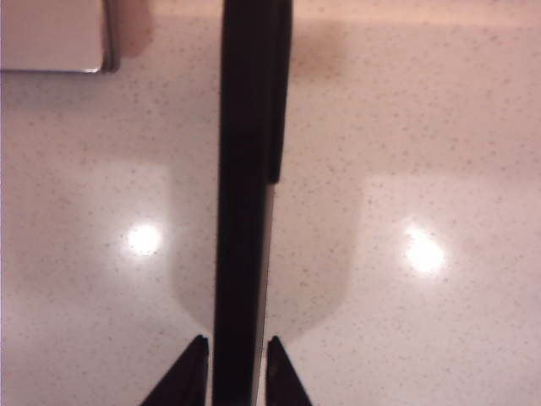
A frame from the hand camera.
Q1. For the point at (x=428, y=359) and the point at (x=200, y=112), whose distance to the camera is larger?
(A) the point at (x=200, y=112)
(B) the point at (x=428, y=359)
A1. B

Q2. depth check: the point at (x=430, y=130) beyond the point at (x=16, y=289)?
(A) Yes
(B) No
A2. B

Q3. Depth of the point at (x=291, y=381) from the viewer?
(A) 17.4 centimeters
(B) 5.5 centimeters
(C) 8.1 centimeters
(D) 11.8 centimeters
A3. C

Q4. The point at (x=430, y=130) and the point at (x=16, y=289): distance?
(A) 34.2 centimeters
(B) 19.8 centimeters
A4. B

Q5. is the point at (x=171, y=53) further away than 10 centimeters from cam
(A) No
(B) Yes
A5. B

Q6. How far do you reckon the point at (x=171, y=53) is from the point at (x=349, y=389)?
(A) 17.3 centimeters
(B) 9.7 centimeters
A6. A

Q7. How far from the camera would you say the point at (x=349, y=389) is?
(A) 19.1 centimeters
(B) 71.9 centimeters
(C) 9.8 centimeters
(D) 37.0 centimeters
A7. A

